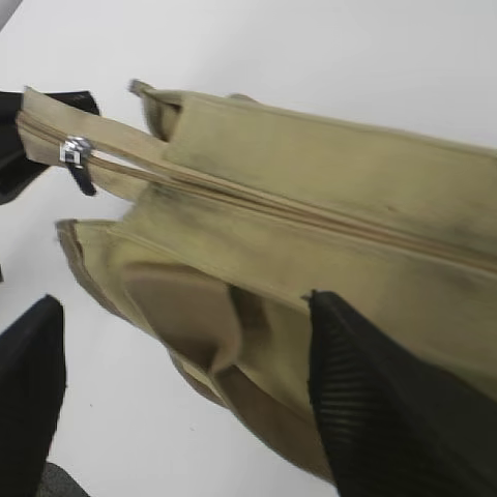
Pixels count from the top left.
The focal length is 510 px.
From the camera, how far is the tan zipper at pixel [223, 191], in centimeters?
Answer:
21.2 centimetres.
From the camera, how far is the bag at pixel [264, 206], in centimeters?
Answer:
20.2 centimetres.
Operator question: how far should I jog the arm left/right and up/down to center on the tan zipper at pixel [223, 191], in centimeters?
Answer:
Right by 1.7 centimetres, up by 0.0 centimetres.
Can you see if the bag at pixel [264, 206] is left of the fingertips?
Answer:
No.
